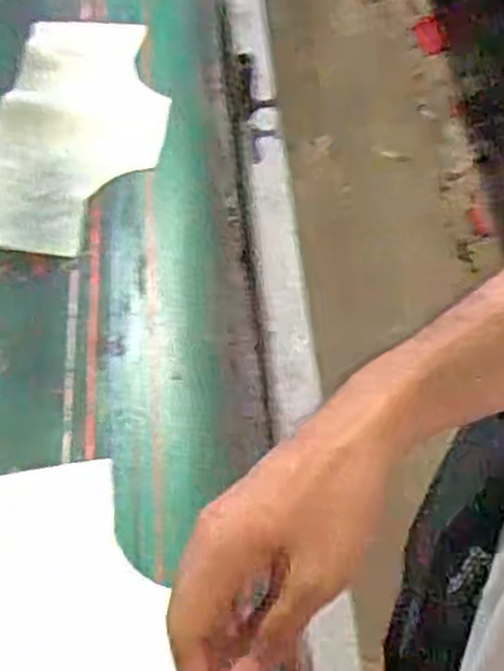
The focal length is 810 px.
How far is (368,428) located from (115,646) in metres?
0.231

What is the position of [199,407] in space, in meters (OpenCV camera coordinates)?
(-0.038, 0.052, 0.579)

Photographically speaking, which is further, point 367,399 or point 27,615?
point 27,615

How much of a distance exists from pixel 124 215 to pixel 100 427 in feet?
0.622

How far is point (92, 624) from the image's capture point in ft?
1.611

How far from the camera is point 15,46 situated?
2.455 feet

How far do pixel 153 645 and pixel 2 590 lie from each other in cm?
10.1

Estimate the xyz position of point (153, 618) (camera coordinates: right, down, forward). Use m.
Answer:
(-0.060, 0.173, 0.494)

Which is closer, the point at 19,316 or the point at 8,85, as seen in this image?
the point at 19,316

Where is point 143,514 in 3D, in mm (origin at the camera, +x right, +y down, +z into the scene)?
(-72, 118, 532)

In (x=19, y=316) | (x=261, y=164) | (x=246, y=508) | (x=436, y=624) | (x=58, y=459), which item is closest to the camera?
(x=246, y=508)

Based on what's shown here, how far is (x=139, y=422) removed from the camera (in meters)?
0.566

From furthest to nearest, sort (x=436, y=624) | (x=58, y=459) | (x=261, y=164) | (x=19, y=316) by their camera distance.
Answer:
1. (x=261, y=164)
2. (x=19, y=316)
3. (x=58, y=459)
4. (x=436, y=624)

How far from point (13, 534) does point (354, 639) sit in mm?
224

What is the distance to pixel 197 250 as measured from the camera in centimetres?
65.1

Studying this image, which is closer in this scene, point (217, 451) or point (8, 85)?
point (217, 451)

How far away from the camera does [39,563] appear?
1.672 feet

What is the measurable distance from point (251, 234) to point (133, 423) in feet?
0.652

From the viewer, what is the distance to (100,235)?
2.124 feet

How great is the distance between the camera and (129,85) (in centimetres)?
74.3

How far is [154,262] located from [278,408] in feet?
0.520

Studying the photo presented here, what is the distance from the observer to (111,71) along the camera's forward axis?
0.750 metres

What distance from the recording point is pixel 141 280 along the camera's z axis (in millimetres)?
631
